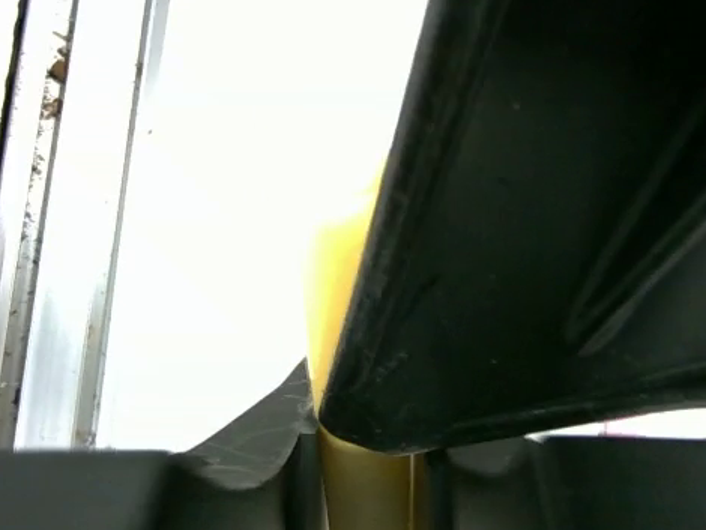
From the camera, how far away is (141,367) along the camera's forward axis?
0.24 m

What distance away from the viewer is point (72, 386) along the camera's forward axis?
0.23m

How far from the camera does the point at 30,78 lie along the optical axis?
9.53 inches

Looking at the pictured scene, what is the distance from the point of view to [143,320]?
24.2cm

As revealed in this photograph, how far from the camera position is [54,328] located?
23.5 centimetres

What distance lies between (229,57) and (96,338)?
134 millimetres

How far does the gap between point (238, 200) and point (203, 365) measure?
7.2cm

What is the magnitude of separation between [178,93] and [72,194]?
61mm

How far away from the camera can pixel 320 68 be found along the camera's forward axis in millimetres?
283

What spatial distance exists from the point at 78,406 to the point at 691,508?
0.24 meters

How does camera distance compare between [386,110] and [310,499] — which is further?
[386,110]

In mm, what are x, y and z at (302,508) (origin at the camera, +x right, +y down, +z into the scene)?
(-6, 30, 73)

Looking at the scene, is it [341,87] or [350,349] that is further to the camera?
[341,87]

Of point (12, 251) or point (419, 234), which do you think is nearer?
point (419, 234)

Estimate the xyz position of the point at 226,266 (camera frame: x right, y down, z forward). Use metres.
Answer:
(-0.054, 0.001, 0.255)

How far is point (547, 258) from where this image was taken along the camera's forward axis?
0.172 feet

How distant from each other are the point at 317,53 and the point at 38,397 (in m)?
0.19

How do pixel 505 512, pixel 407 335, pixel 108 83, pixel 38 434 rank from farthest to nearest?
pixel 108 83, pixel 38 434, pixel 407 335, pixel 505 512

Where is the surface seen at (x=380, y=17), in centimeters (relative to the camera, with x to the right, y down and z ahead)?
(1.4, -12.5, 29.8)

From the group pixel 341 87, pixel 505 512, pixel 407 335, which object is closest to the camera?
pixel 505 512

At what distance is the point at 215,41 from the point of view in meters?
0.27

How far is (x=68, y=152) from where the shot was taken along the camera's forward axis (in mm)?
246

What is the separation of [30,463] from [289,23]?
0.28 m
